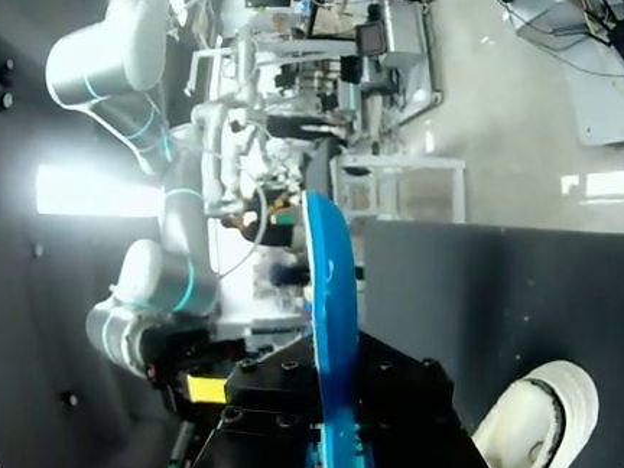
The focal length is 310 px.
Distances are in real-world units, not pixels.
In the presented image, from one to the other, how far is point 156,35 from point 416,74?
175.8cm

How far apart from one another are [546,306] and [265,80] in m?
3.819

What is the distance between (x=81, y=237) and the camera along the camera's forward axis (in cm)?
255.3

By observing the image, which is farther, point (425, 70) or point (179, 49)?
point (179, 49)

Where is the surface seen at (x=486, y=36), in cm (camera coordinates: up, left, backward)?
(91.7, -78.5, -102.1)

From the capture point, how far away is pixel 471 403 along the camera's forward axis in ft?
0.942

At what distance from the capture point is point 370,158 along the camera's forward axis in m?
1.368

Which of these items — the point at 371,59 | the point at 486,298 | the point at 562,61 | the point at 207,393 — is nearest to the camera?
the point at 207,393

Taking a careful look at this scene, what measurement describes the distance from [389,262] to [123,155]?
12.676ft

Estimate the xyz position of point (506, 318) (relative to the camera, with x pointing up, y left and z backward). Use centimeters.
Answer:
(-8.3, -18.4, -24.1)

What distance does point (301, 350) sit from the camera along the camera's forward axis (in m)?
0.098

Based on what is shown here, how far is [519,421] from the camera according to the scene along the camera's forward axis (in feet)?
0.536

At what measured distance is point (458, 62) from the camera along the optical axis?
1285mm

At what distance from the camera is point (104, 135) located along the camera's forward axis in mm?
2751

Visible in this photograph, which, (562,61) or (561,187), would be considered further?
(561,187)

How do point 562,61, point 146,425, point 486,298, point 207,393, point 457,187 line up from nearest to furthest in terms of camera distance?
point 207,393 < point 486,298 < point 562,61 < point 457,187 < point 146,425

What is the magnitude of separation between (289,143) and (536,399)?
386.1 centimetres

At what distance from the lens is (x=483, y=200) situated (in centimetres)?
125.6

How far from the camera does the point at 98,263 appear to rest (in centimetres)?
289.6

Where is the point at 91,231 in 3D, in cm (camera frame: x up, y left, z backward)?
(1.0, 246.4, -275.2)

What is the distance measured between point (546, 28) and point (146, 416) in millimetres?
4792

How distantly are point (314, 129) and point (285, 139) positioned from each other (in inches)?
15.47

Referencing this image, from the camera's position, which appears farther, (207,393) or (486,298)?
(486,298)
